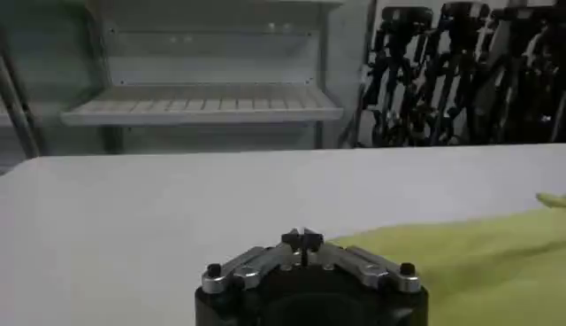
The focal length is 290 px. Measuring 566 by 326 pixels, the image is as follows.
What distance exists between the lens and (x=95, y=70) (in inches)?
46.17

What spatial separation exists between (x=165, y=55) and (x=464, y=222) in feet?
4.026

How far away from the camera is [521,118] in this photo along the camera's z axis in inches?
47.69

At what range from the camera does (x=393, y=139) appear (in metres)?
1.159

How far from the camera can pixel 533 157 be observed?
566 mm

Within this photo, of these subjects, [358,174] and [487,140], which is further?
[487,140]

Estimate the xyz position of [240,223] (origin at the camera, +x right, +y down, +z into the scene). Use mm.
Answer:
(-53, 70, 362)

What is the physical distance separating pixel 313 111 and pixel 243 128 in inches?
18.21

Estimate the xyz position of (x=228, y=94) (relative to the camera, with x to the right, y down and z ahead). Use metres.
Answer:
(-0.216, -0.282, 1.138)

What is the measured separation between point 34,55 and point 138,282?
2.958ft

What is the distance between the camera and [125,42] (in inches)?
45.62

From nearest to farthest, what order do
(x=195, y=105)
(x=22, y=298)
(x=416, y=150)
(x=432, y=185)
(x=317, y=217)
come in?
(x=22, y=298) < (x=317, y=217) < (x=432, y=185) < (x=416, y=150) < (x=195, y=105)

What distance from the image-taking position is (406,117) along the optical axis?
42.36 inches

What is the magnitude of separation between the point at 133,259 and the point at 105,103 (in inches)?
35.53

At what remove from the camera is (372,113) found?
4.292 ft

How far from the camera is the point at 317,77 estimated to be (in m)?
1.297

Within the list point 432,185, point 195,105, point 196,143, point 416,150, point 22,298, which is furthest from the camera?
point 196,143

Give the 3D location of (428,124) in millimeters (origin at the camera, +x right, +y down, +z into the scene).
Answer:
(608, -178, 1221)

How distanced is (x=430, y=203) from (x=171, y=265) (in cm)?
34.8

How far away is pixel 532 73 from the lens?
1.222 metres

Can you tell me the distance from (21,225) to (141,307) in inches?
8.49

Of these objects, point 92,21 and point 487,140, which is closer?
point 92,21

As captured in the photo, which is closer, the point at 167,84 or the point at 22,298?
the point at 22,298
